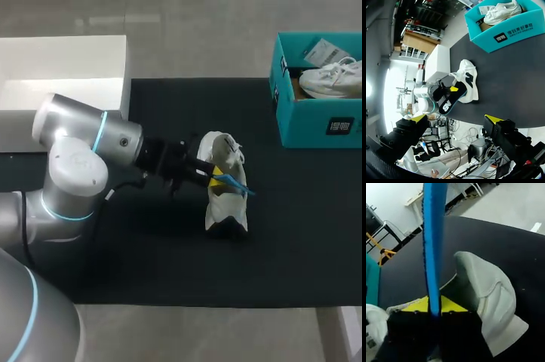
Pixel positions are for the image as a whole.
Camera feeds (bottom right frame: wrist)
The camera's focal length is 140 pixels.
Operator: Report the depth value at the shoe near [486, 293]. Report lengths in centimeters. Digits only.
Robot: 11.9
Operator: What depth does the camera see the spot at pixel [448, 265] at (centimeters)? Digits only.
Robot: 33.6
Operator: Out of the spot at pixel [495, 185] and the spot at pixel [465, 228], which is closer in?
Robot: spot at pixel [465, 228]
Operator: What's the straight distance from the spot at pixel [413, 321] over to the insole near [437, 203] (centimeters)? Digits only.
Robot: 7.0
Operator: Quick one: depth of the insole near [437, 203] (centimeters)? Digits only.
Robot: 7.5
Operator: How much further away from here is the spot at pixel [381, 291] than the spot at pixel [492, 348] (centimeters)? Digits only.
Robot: 28.0
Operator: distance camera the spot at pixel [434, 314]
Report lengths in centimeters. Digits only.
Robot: 9.6
